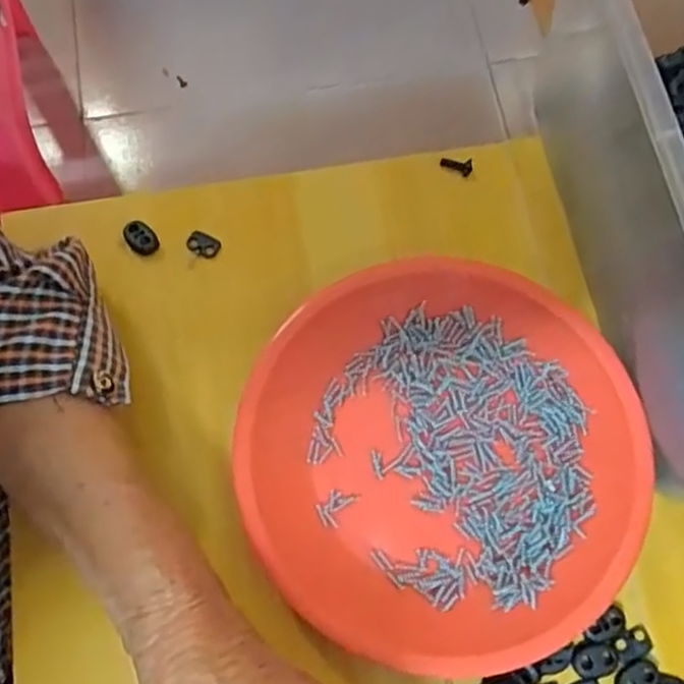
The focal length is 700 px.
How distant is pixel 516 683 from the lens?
0.317 m

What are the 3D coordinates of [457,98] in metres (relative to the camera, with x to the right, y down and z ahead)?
(0.167, -0.353, 1.012)

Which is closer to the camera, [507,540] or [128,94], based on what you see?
[507,540]

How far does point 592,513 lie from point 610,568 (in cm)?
2.9

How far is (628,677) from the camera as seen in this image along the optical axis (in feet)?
1.067

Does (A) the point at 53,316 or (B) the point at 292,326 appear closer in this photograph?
(A) the point at 53,316

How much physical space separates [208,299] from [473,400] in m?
0.156

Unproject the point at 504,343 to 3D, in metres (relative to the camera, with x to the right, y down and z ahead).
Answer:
(0.085, 0.001, 0.366)

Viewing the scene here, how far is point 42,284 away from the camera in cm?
30.8

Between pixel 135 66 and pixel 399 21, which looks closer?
pixel 135 66

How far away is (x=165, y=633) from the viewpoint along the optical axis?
255 mm

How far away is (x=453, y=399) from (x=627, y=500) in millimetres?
95

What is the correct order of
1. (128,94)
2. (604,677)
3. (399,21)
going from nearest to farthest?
(604,677)
(128,94)
(399,21)

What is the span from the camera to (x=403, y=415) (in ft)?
1.178

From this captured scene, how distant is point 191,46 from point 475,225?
30.78 inches

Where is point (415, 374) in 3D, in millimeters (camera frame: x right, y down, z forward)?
(39, 17, 365)

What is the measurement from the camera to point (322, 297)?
1.167 feet

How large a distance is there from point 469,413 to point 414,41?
1.428 m

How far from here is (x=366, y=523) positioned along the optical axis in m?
0.344

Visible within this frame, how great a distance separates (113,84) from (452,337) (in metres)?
0.827

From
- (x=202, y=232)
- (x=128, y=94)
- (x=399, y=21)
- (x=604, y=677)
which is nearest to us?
(x=604, y=677)

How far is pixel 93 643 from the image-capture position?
1.122ft

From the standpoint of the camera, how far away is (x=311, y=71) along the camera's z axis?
1.047 m
